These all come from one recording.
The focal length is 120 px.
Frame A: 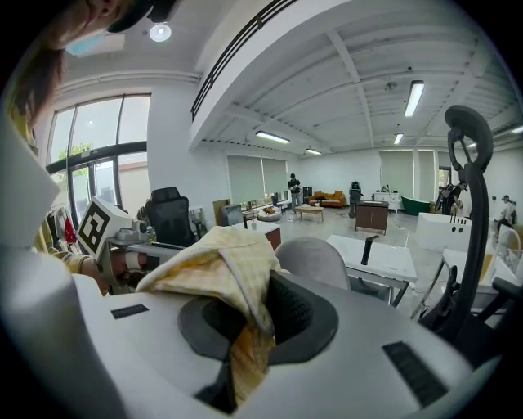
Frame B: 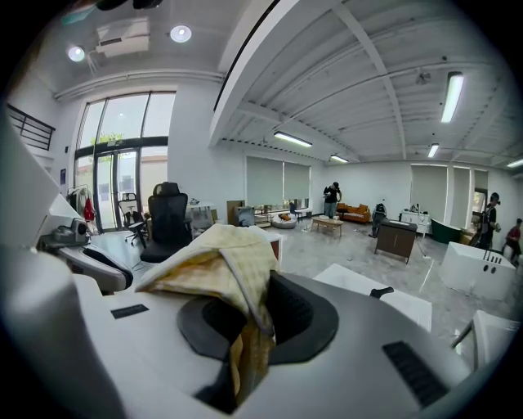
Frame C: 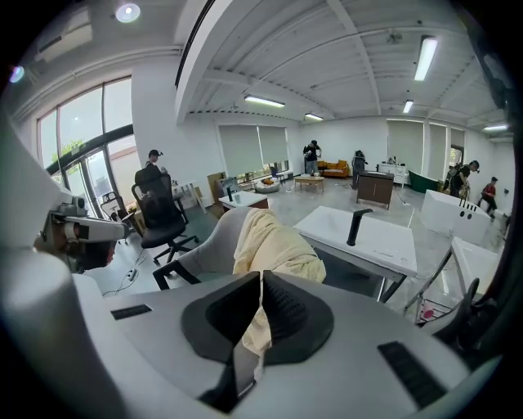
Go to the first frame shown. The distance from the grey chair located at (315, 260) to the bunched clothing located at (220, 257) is 0.4 m.
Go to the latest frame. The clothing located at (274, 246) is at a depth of 0.2 m.
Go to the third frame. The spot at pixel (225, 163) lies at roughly 3.8 m from the camera.
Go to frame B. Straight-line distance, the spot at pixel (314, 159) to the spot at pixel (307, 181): 1.2 m.
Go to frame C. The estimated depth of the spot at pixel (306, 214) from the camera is 2.5 m.
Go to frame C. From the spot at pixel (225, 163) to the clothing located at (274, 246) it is 4.2 m.
